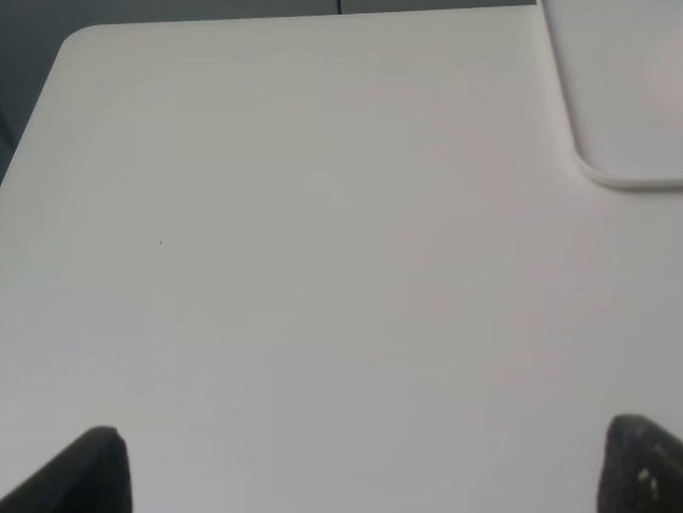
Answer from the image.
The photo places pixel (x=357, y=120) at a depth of 50 cm.
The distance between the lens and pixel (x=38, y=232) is 45 cm.
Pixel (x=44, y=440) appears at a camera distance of 36 cm.
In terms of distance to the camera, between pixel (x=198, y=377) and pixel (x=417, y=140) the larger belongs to pixel (x=417, y=140).
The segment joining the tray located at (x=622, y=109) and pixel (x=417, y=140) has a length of 13 cm.
